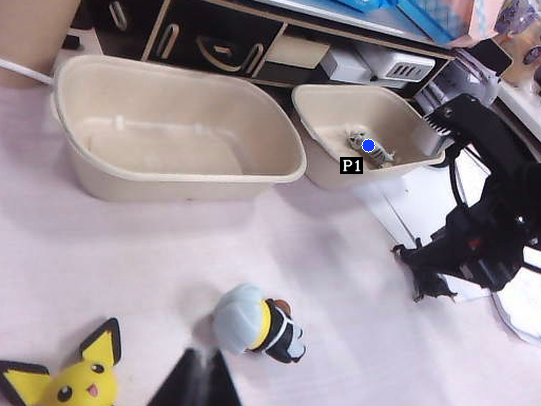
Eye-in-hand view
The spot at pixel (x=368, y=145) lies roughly 17.1 inches from the fingertips.
